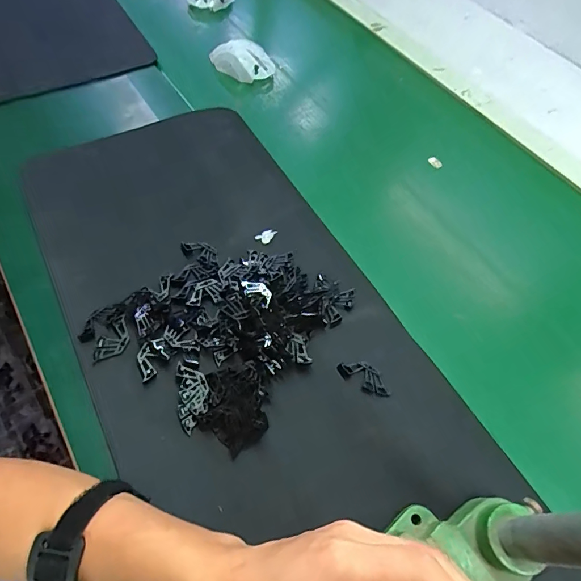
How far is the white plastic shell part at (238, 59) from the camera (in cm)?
67.8
